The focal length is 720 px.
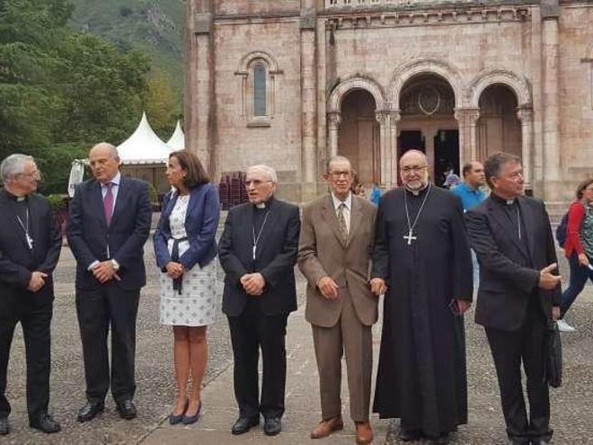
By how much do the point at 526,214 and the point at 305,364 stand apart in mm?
3127

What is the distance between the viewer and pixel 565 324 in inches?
355

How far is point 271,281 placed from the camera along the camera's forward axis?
17.1ft

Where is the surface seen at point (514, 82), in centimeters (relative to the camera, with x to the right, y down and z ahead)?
(838, -540, 2794)

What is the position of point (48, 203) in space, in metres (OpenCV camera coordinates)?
(-2.02, -0.15, 5.84)

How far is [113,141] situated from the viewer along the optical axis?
50.3m

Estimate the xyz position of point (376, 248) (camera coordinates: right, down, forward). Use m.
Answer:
(0.57, 0.19, 5.19)

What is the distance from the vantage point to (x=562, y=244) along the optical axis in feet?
30.4

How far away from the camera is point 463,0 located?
92.7ft

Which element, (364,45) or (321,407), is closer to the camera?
(321,407)

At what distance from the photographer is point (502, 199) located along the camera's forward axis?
199 inches

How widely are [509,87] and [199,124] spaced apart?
12370 millimetres

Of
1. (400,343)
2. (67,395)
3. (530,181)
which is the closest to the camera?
(400,343)

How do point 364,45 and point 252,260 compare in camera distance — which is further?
point 364,45

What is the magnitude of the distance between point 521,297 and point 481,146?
26.3 metres

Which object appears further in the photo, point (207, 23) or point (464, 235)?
point (207, 23)

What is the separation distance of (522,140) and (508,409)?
25.3 m

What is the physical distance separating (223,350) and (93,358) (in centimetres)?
236

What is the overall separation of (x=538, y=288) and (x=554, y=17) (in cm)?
2501

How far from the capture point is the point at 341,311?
5148mm

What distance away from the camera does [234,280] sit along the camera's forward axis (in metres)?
5.29

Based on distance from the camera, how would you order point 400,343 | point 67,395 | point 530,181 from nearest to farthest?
point 400,343 → point 67,395 → point 530,181

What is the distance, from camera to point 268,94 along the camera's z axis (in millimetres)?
29358
